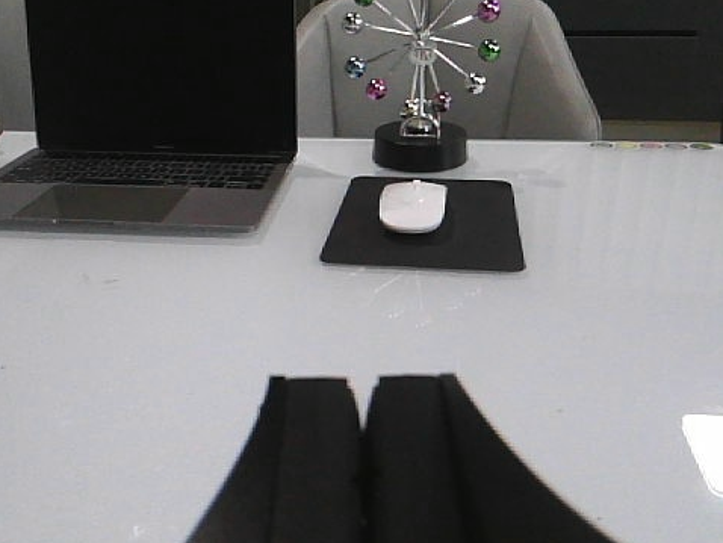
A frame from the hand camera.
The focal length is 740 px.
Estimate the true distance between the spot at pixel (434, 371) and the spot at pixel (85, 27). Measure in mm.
582 millimetres
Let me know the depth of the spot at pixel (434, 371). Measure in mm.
456 millimetres
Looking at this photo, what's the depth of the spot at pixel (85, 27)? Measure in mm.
795 millimetres
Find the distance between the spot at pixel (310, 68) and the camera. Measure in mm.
952 millimetres
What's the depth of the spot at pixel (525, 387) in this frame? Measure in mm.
443 millimetres
